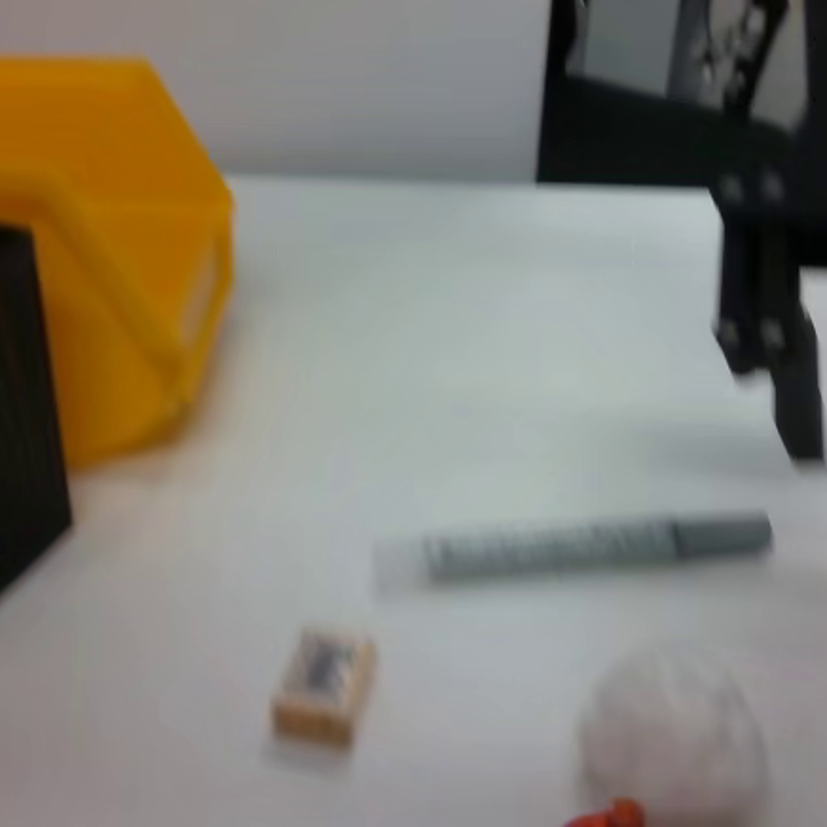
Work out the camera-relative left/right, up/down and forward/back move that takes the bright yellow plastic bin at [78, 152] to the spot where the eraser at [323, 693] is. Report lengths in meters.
0.105 m right, then 0.183 m down, then 0.190 m back
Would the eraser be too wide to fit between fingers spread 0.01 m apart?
yes
